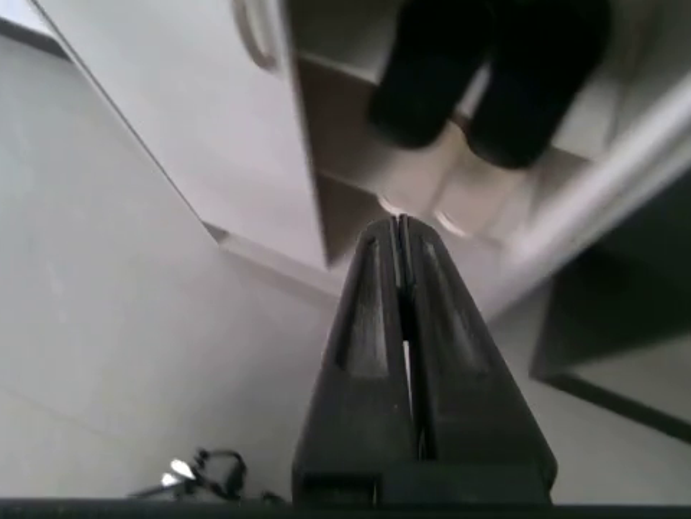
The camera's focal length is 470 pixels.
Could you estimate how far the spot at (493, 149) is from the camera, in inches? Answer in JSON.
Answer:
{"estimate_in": 16.9}
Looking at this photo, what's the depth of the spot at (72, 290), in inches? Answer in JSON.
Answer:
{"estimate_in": 41.4}
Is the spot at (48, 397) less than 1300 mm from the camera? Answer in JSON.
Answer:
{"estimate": true}
